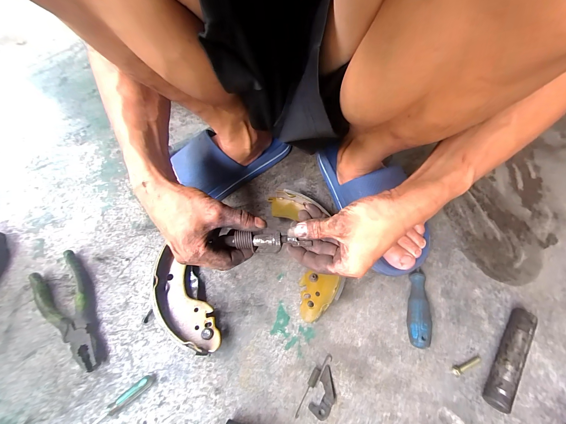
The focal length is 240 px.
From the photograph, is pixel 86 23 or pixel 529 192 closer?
pixel 86 23

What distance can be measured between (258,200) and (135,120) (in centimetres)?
22.9

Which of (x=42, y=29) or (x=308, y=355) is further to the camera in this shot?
(x=42, y=29)

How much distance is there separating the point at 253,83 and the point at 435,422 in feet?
1.41

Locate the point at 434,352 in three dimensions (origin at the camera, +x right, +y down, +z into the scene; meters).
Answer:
(0.197, 0.183, 0.317)

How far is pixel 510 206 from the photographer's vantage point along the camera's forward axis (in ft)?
1.41

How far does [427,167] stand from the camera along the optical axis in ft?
0.86

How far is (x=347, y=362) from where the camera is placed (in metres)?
0.32

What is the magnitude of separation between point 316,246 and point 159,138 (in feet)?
0.78

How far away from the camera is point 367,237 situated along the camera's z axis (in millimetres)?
245

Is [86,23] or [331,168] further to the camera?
[331,168]

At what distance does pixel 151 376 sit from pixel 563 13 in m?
0.45

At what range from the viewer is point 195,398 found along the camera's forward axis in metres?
0.30

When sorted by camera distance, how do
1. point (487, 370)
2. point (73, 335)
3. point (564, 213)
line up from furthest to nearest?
1. point (564, 213)
2. point (73, 335)
3. point (487, 370)

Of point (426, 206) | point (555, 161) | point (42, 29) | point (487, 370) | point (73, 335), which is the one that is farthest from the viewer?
point (42, 29)

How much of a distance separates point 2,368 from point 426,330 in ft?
1.87

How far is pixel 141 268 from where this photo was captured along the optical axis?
0.40 m

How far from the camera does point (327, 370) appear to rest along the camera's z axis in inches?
12.21

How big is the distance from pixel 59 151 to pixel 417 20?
737 millimetres

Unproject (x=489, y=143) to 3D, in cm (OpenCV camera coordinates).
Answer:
(20.1, -6.6, 23.8)

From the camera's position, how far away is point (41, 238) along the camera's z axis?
443 mm

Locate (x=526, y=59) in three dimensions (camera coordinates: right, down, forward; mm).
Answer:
(104, -65, 104)

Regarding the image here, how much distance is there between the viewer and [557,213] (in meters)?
0.42
